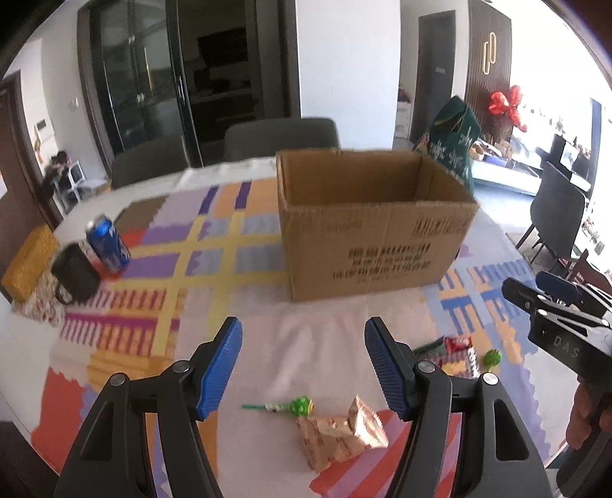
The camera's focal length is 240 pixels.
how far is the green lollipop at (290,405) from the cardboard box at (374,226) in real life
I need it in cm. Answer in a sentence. The real-world distance between the cardboard box at (374,226) and the green lollipop at (290,405) is approximately 20.2 cm.
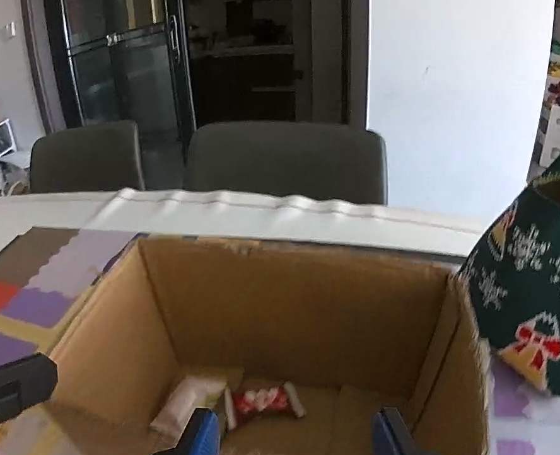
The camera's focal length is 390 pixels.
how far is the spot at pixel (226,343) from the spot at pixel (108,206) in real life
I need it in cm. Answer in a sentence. The real-world distance between the spot at pixel (108,206) and the spot at pixel (226,343) is approximately 49.6 cm.
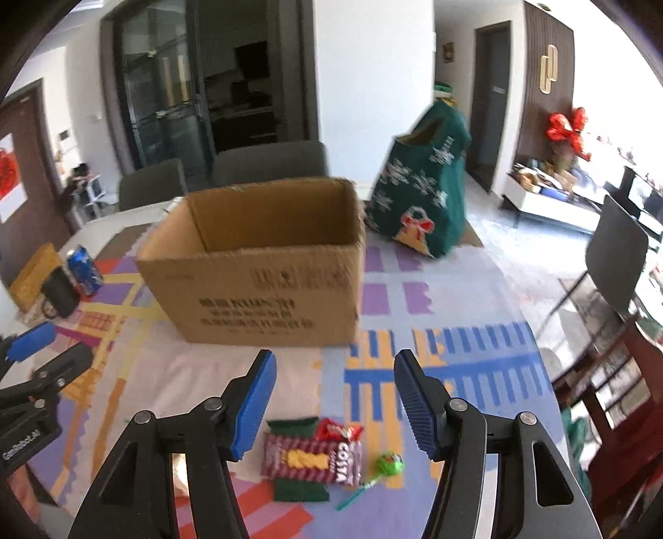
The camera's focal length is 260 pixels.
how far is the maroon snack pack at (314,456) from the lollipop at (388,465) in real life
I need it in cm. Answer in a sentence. The real-world distance between the lollipop at (388,465) and the maroon snack pack at (314,456) is approximately 6.8 cm.
